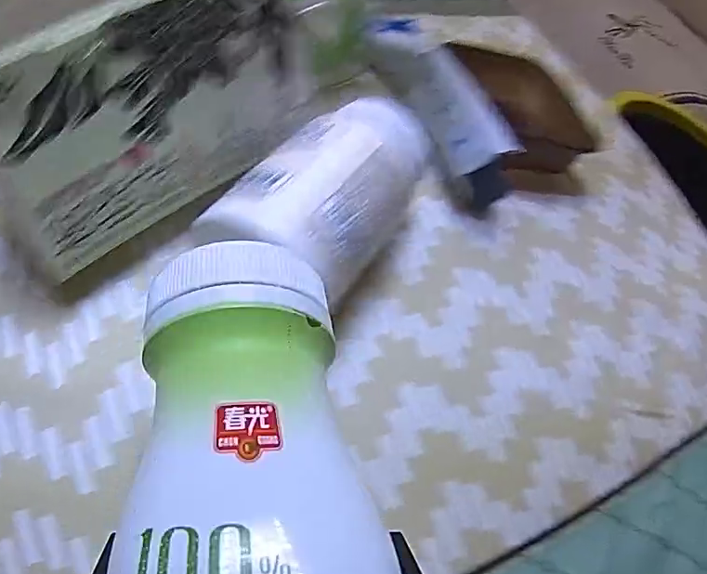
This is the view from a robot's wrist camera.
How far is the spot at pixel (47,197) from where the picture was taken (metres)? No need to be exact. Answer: approximately 0.14 metres
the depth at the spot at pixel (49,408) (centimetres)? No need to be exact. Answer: approximately 14 centimetres
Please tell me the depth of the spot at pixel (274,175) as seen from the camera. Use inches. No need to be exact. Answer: approximately 6 inches
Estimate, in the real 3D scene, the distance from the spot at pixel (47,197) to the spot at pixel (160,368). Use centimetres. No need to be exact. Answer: approximately 7 centimetres
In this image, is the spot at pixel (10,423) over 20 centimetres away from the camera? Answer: no
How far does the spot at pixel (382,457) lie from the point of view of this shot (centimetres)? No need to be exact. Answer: approximately 16 centimetres
